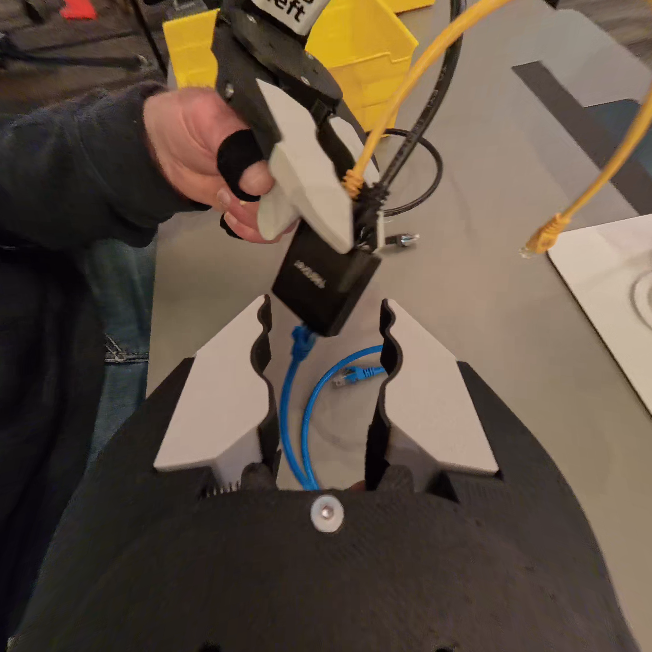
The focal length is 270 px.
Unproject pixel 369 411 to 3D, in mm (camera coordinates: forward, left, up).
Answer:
(255, -40, -80)

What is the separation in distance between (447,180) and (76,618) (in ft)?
1.452

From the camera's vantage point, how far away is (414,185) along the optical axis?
1.187 ft

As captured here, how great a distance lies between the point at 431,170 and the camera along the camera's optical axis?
14.57 inches

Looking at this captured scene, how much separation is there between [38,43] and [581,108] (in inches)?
146.59

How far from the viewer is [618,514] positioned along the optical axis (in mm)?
211

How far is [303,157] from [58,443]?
1.094 ft

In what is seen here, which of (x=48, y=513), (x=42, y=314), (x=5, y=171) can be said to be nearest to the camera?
(x=5, y=171)

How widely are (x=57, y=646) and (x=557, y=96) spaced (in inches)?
26.00

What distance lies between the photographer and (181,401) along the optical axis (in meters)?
0.075

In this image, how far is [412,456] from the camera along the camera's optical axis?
6.7 centimetres

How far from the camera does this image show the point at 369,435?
0.243 meters

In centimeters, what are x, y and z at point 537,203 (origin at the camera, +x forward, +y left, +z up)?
(33.5, -25.9, 15.0)

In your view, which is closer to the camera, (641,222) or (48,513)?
(48,513)

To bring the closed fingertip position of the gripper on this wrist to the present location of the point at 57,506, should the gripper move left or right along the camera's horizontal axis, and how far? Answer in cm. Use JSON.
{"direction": "left", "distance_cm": 24.4}

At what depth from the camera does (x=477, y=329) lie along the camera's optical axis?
278 millimetres

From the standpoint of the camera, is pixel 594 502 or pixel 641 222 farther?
pixel 641 222

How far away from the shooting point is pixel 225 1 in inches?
6.32

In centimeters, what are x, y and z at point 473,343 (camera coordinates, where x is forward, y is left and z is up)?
(27.3, -14.7, -1.7)

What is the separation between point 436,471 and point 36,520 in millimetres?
360

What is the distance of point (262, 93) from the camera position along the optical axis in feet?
0.425

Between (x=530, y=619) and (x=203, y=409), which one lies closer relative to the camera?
(x=530, y=619)

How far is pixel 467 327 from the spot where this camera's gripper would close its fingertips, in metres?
0.193

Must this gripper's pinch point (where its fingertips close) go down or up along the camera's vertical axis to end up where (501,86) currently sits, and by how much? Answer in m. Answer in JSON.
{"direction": "up", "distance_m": 0.363}

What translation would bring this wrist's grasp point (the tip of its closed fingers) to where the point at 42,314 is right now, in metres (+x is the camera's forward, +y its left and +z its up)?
(0.129, 0.293, -0.003)

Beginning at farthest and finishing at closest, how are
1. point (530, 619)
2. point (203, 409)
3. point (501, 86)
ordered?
point (501, 86)
point (203, 409)
point (530, 619)

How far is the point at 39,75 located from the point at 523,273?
3.346 meters
